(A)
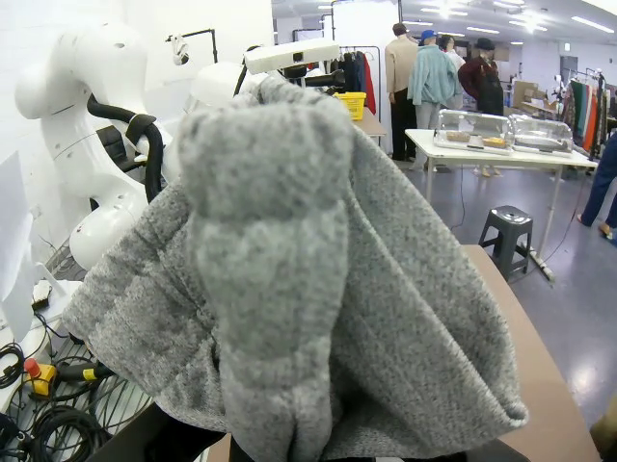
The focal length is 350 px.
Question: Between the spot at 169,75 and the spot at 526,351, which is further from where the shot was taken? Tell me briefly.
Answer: The spot at 169,75 is further away.

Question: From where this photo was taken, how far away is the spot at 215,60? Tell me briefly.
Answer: The camera is 2.18 m from the spot at 215,60.

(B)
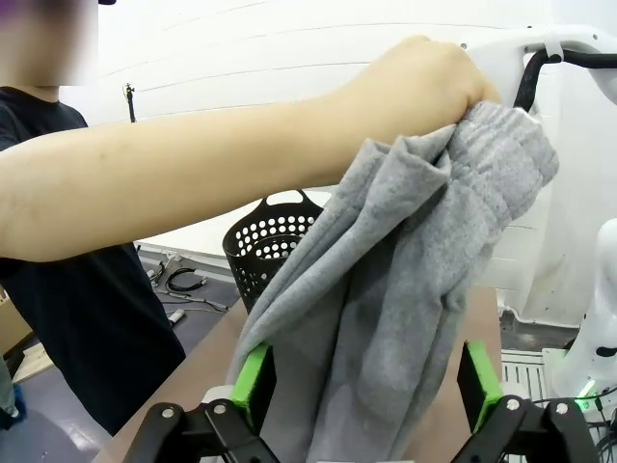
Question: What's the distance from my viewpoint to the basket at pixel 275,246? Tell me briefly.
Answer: The basket at pixel 275,246 sits about 0.76 m away.

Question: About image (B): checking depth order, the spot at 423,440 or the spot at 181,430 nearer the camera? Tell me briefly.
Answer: The nearer one is the spot at 181,430.

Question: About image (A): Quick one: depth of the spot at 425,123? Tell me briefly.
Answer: The camera is 3.63 m from the spot at 425,123.

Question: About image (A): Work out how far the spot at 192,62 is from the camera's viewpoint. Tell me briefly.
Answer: About 2.20 m.

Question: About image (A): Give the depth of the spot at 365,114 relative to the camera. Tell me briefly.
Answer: 2.66 m from the camera.

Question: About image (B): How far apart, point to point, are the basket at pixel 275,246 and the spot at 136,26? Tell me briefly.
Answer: roughly 2.14 m

